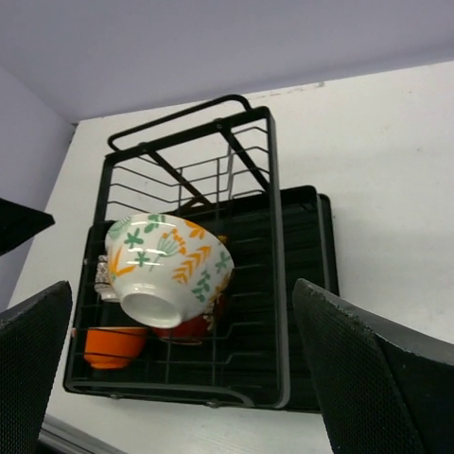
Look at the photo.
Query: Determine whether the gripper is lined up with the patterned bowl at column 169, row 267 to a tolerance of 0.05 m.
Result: No.
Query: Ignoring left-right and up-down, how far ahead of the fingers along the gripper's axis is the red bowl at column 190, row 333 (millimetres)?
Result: 125 mm.
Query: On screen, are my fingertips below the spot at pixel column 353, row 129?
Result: Yes.
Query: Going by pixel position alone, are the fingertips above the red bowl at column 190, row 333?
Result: Yes.
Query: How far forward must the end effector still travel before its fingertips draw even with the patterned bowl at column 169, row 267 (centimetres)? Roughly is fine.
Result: 8 cm.
